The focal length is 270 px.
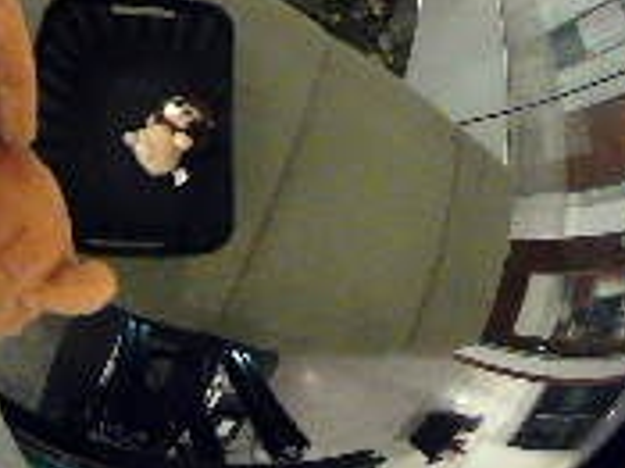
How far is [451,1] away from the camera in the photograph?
2970 mm

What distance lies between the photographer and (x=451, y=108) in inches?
110.47

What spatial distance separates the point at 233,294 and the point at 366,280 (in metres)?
0.318

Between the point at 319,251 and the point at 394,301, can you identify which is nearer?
the point at 319,251

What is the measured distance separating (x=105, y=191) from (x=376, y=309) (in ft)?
2.206

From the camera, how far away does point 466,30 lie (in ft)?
8.922

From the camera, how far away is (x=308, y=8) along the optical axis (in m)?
3.683

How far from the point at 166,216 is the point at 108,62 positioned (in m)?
0.308

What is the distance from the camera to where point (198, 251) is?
348mm

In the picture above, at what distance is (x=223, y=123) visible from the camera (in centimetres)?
35.3

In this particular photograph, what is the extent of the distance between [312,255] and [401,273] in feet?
0.954

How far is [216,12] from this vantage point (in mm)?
287

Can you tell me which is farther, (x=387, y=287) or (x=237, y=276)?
(x=387, y=287)

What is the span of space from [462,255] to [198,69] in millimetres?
973

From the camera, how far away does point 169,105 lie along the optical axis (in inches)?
13.36

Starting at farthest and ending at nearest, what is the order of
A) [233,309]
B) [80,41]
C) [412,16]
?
[412,16] > [233,309] > [80,41]

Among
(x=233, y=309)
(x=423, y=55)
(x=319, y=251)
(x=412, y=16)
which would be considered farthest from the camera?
(x=412, y=16)

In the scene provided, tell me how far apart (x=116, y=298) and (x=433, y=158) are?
0.860 m

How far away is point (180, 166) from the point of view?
0.428m

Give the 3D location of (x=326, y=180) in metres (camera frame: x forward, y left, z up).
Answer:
(0.601, -0.033, 0.115)

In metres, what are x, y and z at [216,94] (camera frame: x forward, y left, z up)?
(0.373, 0.155, 0.215)

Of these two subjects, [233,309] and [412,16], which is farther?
[412,16]

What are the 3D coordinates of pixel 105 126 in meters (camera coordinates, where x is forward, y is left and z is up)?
(0.356, 0.359, 0.152)
